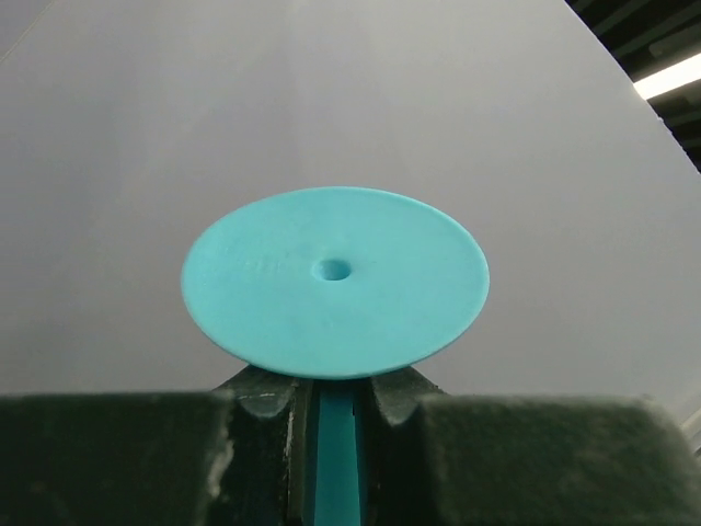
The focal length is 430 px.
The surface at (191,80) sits 53.9 centimeters from the camera.
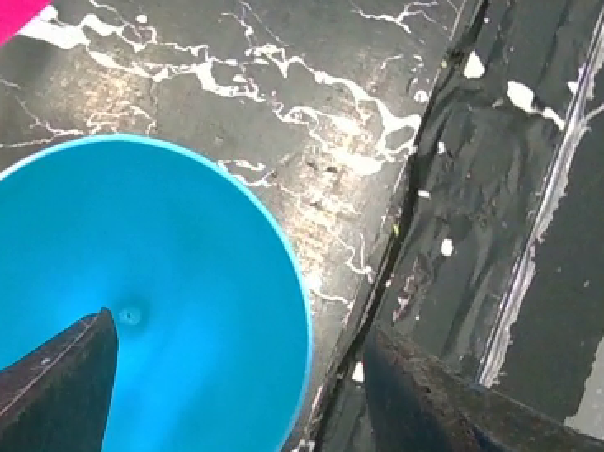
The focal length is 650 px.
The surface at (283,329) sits 15.1 centimeters from the camera.
